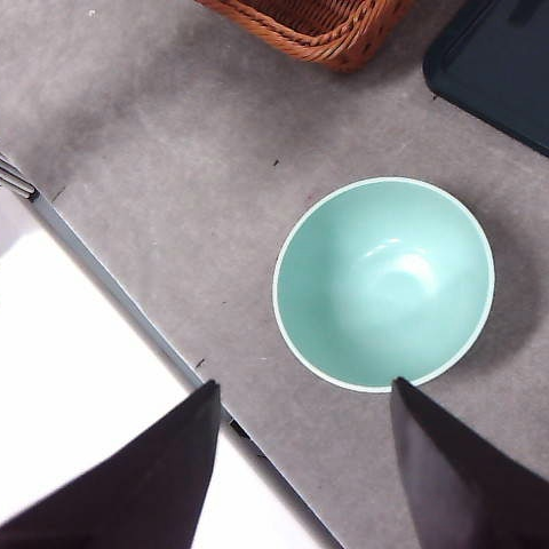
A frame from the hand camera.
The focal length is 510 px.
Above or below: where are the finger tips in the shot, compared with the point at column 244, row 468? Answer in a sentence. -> The finger tips appear above the point at column 244, row 468 in the shot.
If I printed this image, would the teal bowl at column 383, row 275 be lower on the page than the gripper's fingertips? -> No.
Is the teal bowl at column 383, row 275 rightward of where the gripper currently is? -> Yes
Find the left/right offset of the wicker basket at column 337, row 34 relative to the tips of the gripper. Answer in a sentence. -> The side-to-side move that centers the gripper on the wicker basket is 0.022 metres to the right.
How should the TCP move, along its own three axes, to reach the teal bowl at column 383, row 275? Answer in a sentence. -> The hand-frame displacement from the fingertips to the teal bowl at column 383, row 275 is 0.052 metres to the right, 0.049 metres down and 0.204 metres forward.
